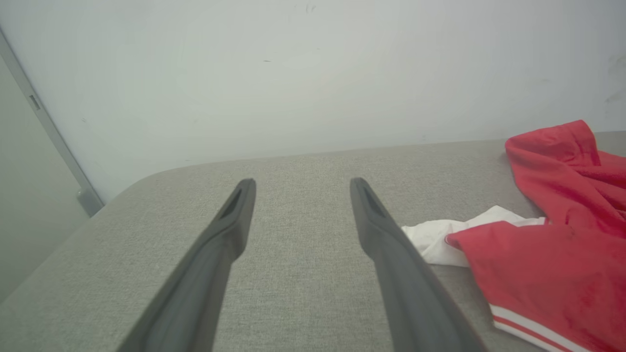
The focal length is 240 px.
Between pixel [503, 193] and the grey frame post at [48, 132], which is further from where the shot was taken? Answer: grey frame post at [48, 132]
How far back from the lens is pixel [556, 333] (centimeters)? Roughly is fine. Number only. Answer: 16
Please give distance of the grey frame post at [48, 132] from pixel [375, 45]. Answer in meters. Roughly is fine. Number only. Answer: 0.88
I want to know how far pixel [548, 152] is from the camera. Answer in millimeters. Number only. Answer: 312
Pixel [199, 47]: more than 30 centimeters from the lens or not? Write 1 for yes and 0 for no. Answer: 1
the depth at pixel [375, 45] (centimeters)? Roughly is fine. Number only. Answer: 52
